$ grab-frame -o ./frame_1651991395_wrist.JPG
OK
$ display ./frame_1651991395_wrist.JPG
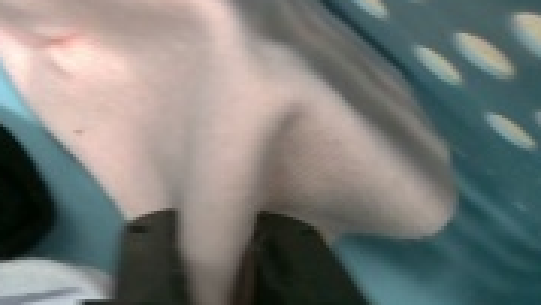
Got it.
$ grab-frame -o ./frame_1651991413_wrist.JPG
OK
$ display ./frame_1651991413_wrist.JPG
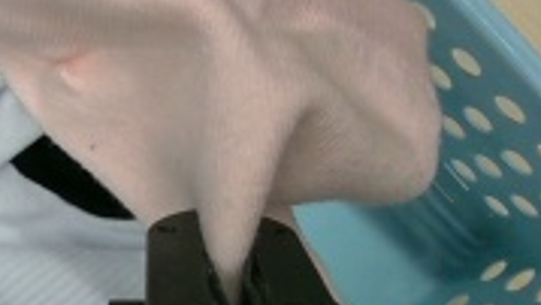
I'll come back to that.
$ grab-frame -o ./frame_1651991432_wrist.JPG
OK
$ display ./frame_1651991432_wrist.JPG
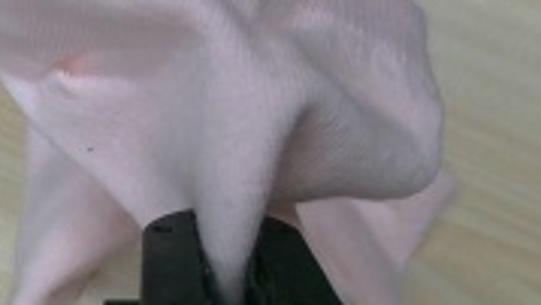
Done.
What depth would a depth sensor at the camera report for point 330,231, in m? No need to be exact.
0.20
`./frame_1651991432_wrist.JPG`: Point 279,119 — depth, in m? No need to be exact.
0.09
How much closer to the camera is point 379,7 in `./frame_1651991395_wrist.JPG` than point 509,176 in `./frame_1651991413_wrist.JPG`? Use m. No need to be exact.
0.09
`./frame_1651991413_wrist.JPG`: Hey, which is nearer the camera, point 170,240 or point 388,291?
point 170,240
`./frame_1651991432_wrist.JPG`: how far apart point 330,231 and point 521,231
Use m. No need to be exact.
0.06
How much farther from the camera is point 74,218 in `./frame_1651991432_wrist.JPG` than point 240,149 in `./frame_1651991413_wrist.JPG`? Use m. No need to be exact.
0.08
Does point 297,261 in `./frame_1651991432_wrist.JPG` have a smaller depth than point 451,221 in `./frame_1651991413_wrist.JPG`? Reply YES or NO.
YES
